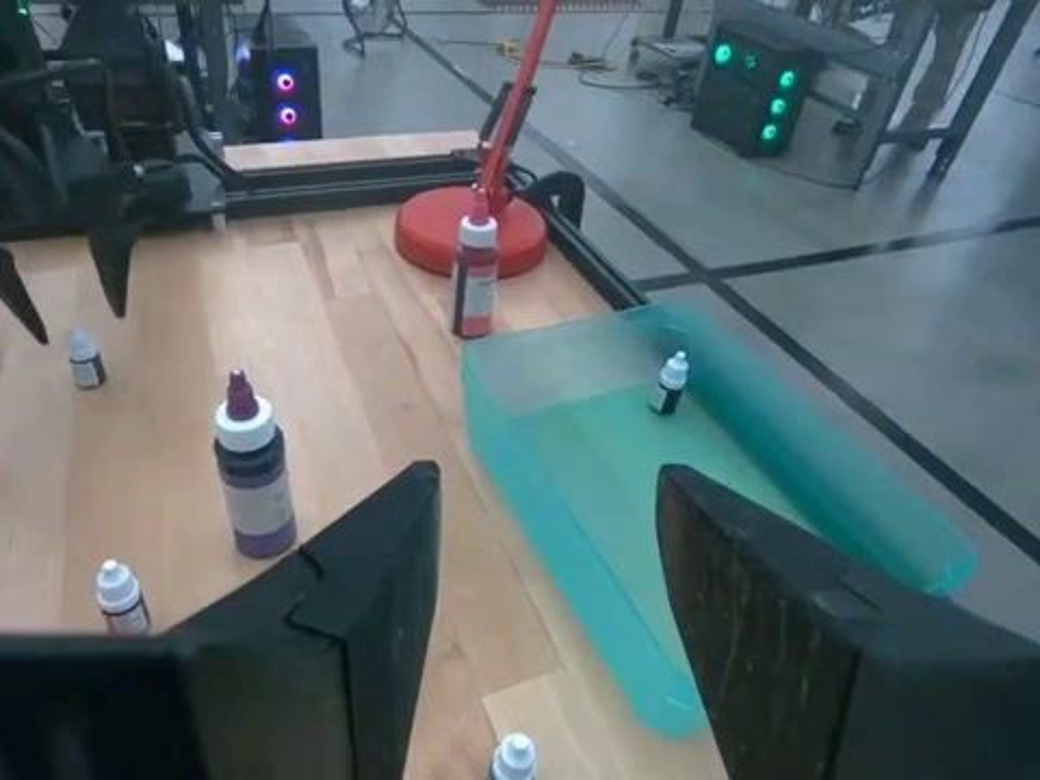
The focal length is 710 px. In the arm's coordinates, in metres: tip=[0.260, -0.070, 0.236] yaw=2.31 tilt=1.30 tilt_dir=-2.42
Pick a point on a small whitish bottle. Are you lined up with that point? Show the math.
Small whitish bottle: pixel (666, 397)
Going straight down, the gripper lands: below the image
Offset right in the image ~ 0.135 m
Offset up in the image ~ 0.328 m
Image right, in the arm's axes = (cos(yaw), sin(yaw)) = (cos(2.31), sin(2.31)) = (-0.674, 0.739)
Image up, in the arm's axes = (-sin(yaw), cos(yaw)) = (-0.739, -0.674)
Move = offset right * image right + offset up * image up = 0.135 * (-0.674, 0.739) + 0.328 * (-0.739, -0.674) = (-0.333, -0.121) m
Goal = tip + move = (0.260, -0.070) + (-0.333, -0.121) = (-0.073, -0.191) m
Length of the move = sqrt((-0.333)**2 + (-0.121)**2) = 0.354 m
Lined up (within 0.02 m)? 0.354 >= 0.02, so no
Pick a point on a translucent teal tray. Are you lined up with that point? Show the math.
Translucent teal tray: pixel (575, 445)
Going straight down, the gripper lands: below the image
Offset right in the image ~ 0.068 m
Offset up in the image ~ 0.291 m
Image right, in the arm's axes = (cos(yaw), sin(yaw)) = (cos(2.31), sin(2.31)) = (-0.674, 0.739)
Image up, in the arm's axes = (-sin(yaw), cos(yaw)) = (-0.739, -0.674)
Move = offset right * image right + offset up * image up = 0.068 * (-0.674, 0.739) + 0.291 * (-0.739, -0.674) = (-0.261, -0.146) m
Goal = tip + move = (0.260, -0.070) + (-0.261, -0.146) = (-0.001, -0.216) m
Length of the move = sqrt((-0.261)**2 + (-0.146)**2) = 0.299 m
Lined up (within 0.02 m)? 0.299 >= 0.02, so no
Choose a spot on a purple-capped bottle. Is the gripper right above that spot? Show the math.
Purple-capped bottle: pixel (252, 462)
Going straight down, the gripper lands: below the image
Offset right in the image ~ -0.114 m
Offset up in the image ~ 0.182 m
Image right, in the arm's axes = (cos(yaw), sin(yaw)) = (cos(2.31), sin(2.31)) = (-0.674, 0.739)
Image up, in the arm's axes = (-sin(yaw), cos(yaw)) = (-0.739, -0.674)
Move = offset right * image right + offset up * image up = -0.114 * (-0.674, 0.739) + 0.182 * (-0.739, -0.674) = (-0.058, -0.207) m
Goal = tip + move = (0.260, -0.070) + (-0.058, -0.207) = (0.202, -0.277) m
Length of the move = sqrt((-0.058)**2 + (-0.207)**2) = 0.215 m
Lined up (within 0.02 m)? 0.215 >= 0.02, so no
